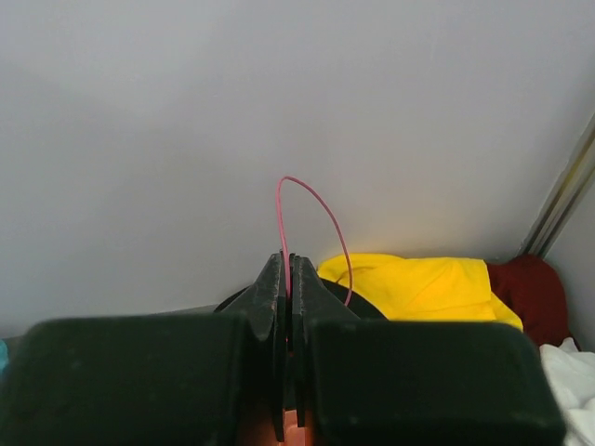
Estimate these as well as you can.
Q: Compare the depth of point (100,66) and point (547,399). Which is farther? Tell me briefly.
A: As for point (100,66) and point (547,399), the farther away is point (100,66).
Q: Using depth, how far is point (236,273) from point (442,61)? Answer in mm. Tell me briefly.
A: Point (442,61) lies at a distance from point (236,273) of about 439mm.
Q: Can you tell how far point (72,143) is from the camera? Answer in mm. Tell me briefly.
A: The distance from the camera to point (72,143) is 415mm.
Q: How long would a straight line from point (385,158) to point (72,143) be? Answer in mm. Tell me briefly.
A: The distance of point (385,158) from point (72,143) is about 382mm.
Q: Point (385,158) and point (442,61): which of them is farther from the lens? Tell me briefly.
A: Measured from the camera, the farther of point (385,158) and point (442,61) is point (385,158).
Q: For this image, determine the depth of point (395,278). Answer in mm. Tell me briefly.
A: From the viewpoint of this photo, point (395,278) is 575mm away.
